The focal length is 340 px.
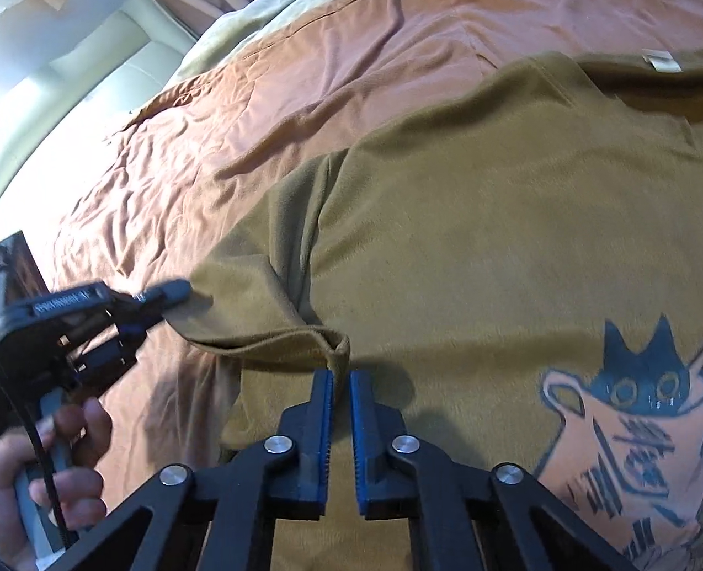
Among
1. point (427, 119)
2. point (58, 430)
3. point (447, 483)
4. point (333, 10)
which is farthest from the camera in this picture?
point (333, 10)

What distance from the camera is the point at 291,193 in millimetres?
202

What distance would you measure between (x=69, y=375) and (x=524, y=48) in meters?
0.356

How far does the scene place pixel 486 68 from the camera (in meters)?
0.191

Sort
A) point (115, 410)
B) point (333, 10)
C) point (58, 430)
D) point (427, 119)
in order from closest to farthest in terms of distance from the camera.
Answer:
point (58, 430) → point (427, 119) → point (115, 410) → point (333, 10)

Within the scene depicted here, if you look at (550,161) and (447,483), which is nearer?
(447,483)

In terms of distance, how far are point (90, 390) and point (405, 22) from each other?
452mm

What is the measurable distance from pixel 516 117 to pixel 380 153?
0.080 meters

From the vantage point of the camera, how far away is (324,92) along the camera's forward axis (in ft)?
0.997

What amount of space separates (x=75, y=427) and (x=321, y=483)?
5.98 inches

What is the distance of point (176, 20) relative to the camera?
104.6cm

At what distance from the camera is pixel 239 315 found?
17.6 cm

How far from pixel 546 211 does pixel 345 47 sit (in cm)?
34.7

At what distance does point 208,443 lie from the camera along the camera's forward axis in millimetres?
199

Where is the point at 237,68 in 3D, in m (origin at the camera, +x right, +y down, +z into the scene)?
(-0.191, -0.374, 0.498)

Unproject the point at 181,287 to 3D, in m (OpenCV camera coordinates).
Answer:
(-0.111, 0.001, 0.213)

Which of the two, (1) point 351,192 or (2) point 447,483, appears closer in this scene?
(2) point 447,483

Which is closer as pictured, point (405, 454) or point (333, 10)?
point (405, 454)

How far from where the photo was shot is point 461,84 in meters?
0.194

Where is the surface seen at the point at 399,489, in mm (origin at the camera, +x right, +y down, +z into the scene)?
(11, 47, 71)

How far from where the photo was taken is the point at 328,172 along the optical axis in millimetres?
206

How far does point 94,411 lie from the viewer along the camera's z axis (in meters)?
0.150

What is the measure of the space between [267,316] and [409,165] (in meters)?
0.107
